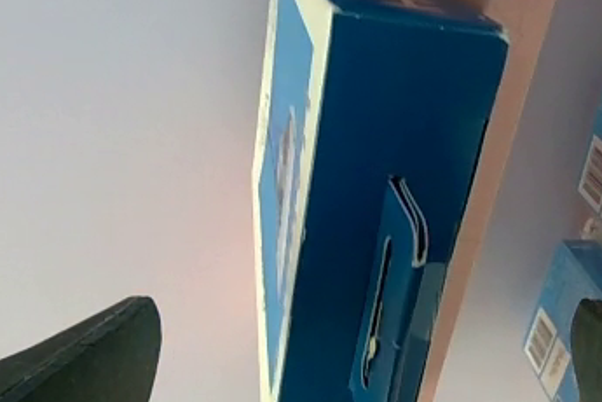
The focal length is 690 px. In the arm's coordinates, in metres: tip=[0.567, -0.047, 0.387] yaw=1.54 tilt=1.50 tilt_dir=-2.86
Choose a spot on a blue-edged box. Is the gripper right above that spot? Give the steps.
Blue-edged box: at (383, 69)
Where the gripper would land: (352, 302)
Gap right in the image ≈ 0.040 m
Gap up in the image ≈ 0.032 m
Image right, in the arm's axes = (cos(yaw), sin(yaw)) = (cos(1.54), sin(1.54)) = (0.031, 1.000)
Image up, in the arm's axes = (-sin(yaw), cos(yaw)) = (-1.000, 0.031)
Move = gap right × image right + gap up × image up = 0.040 × (0.031, 1.000) + 0.032 × (-1.000, 0.031) = (-0.031, 0.041) m
Goal = tip + move = (0.567, -0.047) + (-0.031, 0.041) = (0.536, -0.006) m
Distance to move = √((-0.031)² + 0.041²) = 0.051 m
Lined up (within 0.02 m)? 0.051 ≥ 0.02, so no
